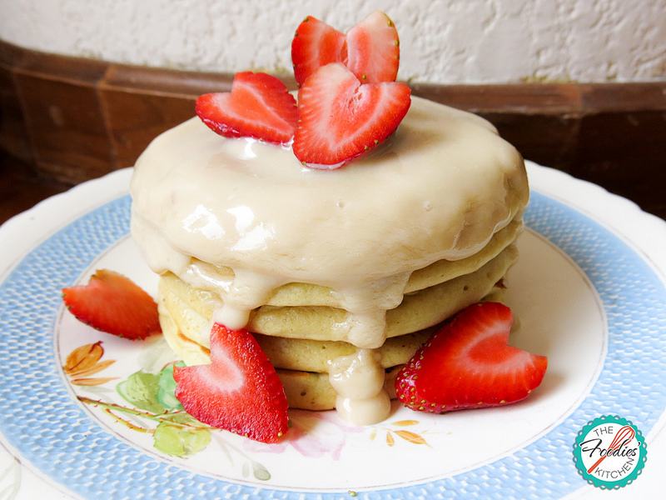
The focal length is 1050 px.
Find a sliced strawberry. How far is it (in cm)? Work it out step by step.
Position in the image: (470, 365)
Edges: (395, 388), (545, 357)
Span in the image = sqrt((545 - 395)^2 + (388 - 357)^2) = 153 px
Actual span: about 3.9 cm
Depth = focal length * actual span / span in the image = 1050 * 3.9 / 153 = 26.8 cm
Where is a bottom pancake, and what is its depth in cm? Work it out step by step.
Position in the image: (292, 380)
Edges: (165, 337), (395, 397)
Span in the image = sqrt((395 - 165)^2 + (397 - 337)^2) = 238 px
Actual span: about 6.2 cm
Depth = focal length * actual span / span in the image = 1050 * 6.2 / 238 = 27.4 cm
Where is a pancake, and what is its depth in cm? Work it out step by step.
Position in the image: (327, 247)
Edges: (147, 261), (520, 227)
Span in the image = sqrt((520 - 147)^2 + (261 - 227)^2) = 375 px
Actual span: about 9.4 cm
Depth = focal length * actual span / span in the image = 1050 * 9.4 / 375 = 26.3 cm
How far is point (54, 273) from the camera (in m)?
0.32
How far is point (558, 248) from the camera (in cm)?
33.3
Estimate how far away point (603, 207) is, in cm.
34.5
